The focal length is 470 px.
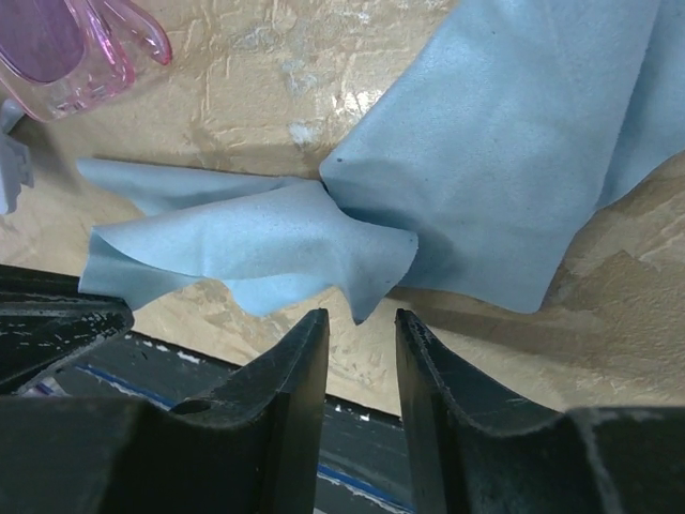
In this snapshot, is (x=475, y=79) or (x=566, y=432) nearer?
(x=566, y=432)

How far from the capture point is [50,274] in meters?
0.156

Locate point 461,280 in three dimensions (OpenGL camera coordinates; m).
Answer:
(0.034, -0.006, -0.129)

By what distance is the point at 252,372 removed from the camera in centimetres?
9.3

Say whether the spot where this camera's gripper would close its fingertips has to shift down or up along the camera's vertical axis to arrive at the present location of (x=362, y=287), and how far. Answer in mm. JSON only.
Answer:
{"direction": "up", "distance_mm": 20}

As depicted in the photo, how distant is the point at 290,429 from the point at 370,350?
103 mm

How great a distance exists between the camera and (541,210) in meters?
0.100

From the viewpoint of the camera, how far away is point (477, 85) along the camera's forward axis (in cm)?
9.3

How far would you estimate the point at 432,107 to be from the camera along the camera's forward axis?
0.103 m

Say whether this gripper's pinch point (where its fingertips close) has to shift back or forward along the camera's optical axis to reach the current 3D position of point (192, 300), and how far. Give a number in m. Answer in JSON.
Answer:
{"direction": "forward", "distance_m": 0.081}

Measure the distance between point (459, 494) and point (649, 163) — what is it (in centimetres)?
6.9

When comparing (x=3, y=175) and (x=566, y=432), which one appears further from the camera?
(x=3, y=175)

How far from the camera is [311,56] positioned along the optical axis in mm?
116

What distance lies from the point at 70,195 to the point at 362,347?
0.529ft

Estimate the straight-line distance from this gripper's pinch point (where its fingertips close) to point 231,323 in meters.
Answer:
0.093

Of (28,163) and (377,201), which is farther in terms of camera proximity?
(28,163)

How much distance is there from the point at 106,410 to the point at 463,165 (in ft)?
0.298

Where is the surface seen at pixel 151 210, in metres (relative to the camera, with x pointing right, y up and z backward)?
(-0.075, 0.018, -0.187)

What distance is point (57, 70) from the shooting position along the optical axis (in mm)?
137

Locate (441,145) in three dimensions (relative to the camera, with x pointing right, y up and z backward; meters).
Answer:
(0.023, 0.026, -0.107)

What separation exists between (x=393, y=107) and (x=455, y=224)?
33 millimetres

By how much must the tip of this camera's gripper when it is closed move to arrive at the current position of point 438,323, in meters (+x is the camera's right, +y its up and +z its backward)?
(0.026, 0.007, -0.001)

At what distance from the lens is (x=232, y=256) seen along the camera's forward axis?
13.5 cm

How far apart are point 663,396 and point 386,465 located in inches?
5.12

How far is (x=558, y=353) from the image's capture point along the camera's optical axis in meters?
0.130

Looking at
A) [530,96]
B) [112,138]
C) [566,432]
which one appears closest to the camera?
[566,432]

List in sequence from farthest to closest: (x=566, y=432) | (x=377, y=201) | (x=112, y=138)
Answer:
1. (x=112, y=138)
2. (x=377, y=201)
3. (x=566, y=432)
